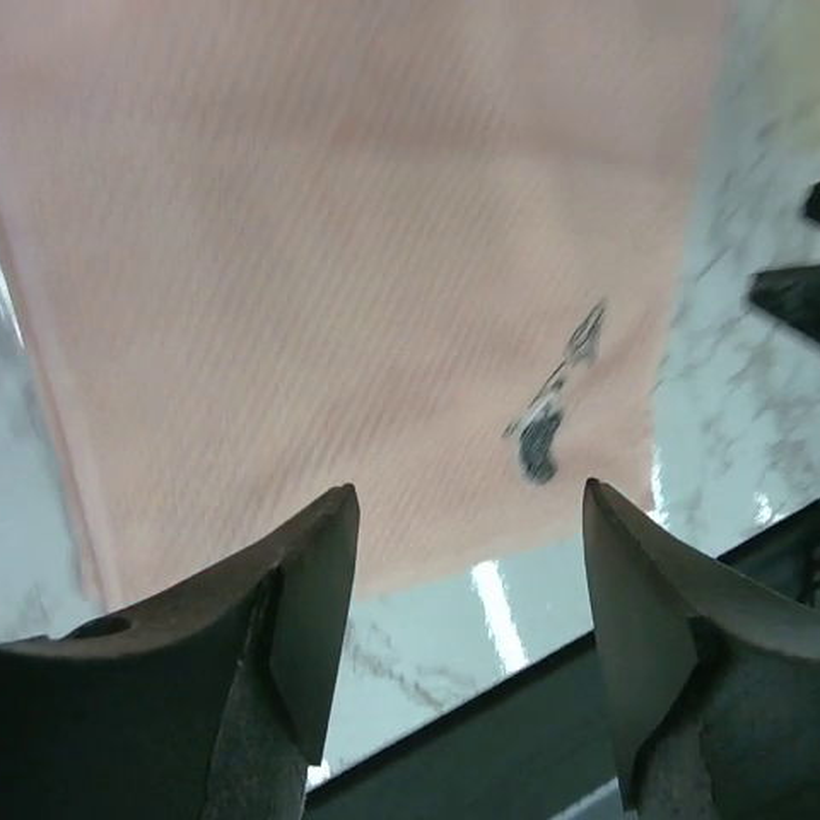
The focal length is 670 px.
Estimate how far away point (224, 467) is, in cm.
25.5
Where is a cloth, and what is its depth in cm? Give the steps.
Position in the image: (359, 243)
Opposite edges: (16, 304), (670, 304)
Span in pixels = 670 − 16 = 654 px
Physical span ≈ 25.9 cm
Depth = focal length × physical span ÷ span in pixels = 670 × 25.9 ÷ 654 = 26.5 cm
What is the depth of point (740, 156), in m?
0.30
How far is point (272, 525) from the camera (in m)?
0.27
